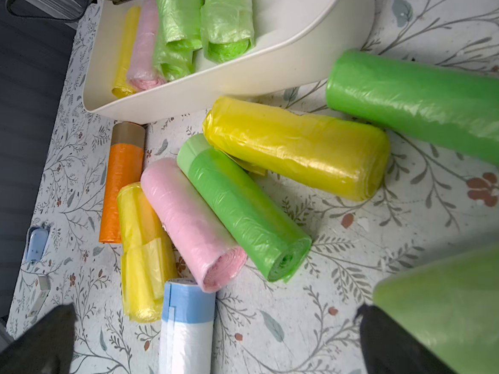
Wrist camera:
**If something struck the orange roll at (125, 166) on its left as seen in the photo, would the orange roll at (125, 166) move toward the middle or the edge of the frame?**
the middle

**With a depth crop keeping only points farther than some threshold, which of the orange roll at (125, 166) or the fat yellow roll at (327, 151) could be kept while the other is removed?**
the orange roll

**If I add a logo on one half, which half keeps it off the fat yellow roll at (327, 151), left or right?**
left

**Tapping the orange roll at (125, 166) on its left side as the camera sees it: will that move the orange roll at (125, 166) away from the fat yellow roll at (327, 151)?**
no

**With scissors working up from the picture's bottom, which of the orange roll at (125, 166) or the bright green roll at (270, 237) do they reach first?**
the bright green roll

